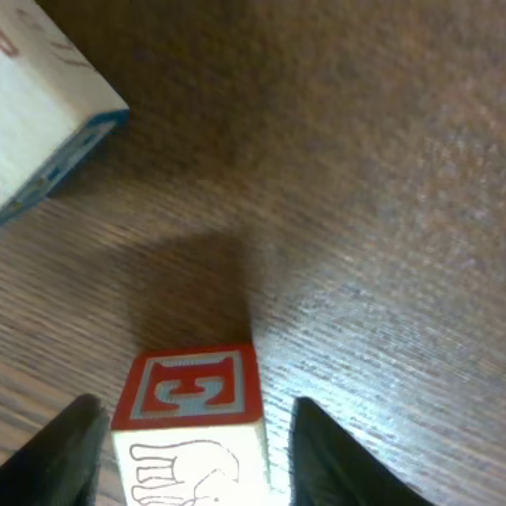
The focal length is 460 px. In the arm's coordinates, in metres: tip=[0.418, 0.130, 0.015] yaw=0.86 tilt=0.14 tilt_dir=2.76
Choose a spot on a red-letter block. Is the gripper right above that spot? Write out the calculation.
Red-letter block: at (189, 423)
Where the gripper would land: (191, 418)
Gap right in the image ≈ 0.000 m
Gap up in the image ≈ 0.004 m
Image right, in the arm's axes = (cos(yaw), sin(yaw)) = (cos(0.86), sin(0.86)) = (0.652, 0.758)
Image up, in the arm's axes = (-sin(yaw), cos(yaw)) = (-0.758, 0.652)
Move = gap right · image right + gap up · image up = 0.000 · (0.652, 0.758) + 0.004 · (-0.758, 0.652) = (-0.003, 0.003) m
New position = tip + move = (0.418, 0.130) + (-0.003, 0.003) = (0.415, 0.133) m
Length of the move = √((-0.003)² + 0.003²) = 0.004 m
Lined up (within 0.02 m)? 0.004 < 0.02, so yes
